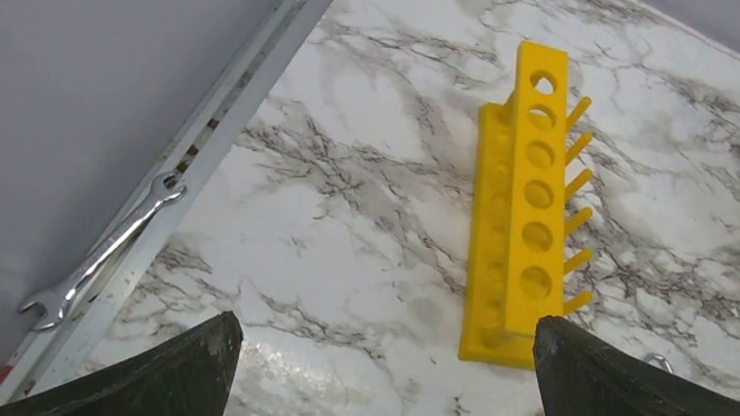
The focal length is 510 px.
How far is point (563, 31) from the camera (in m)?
0.526
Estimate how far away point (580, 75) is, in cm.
51.0
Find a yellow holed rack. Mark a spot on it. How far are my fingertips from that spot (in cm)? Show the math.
Where the fingertips would meet: at (388, 328), depth ≈ 14.9 cm
Yellow holed rack: at (517, 226), depth ≈ 33.2 cm
Forward = object depth − fingertip depth = 33.2 − 14.9 = 18.3 cm
Right of the fingertips ≈ 7.7 cm
Down from the fingertips ≈ -4.4 cm
Total distance = √(forward² + right² + down²) = √(18.3² + 7.7² + (-4.4)²) = 20.3 cm
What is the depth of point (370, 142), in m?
0.435
